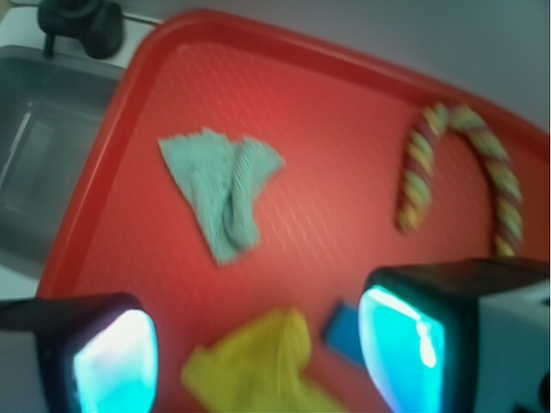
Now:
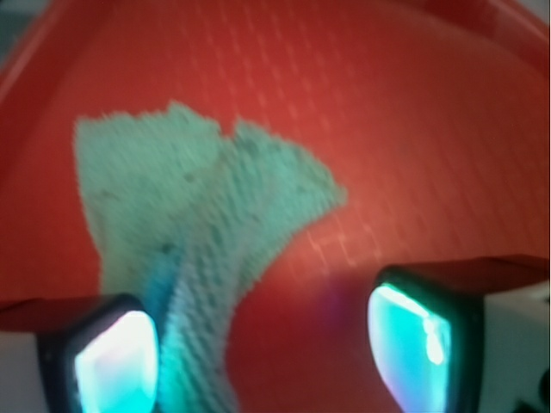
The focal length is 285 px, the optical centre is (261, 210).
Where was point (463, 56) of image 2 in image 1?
[331, 91]
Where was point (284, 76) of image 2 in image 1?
[251, 110]
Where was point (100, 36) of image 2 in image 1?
[152, 94]
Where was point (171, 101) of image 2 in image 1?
[202, 127]
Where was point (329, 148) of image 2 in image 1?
[275, 142]
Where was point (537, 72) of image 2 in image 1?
[369, 93]
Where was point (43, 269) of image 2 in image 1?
[152, 213]
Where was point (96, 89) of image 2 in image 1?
[159, 123]
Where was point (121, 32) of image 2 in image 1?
[164, 91]
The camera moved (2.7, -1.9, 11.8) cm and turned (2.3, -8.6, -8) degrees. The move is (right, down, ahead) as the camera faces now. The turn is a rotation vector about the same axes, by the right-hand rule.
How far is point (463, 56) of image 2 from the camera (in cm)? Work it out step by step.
Same point in image 1: (331, 91)
Lens distortion: too large to triangulate
Estimated depth: about 9.4 cm
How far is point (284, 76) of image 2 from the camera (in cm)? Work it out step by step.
Same point in image 1: (251, 110)
Lens distortion: small
Without the rotation = (251, 110) rotated by (-2.3, 8.6, 8) degrees = (307, 124)
Parallax in y = 124 - 76 = 48 px
Pixels from centre = 124 - 210 = -86 px
Depth = (focal length * move down - pixels from centre * move ahead) / parallax = (285 * (-1.9) - (-86) * 11.8) / 48 = (-541.5 - (-1014.8)) / 48 = 473.3 / 48 = 9.9 cm
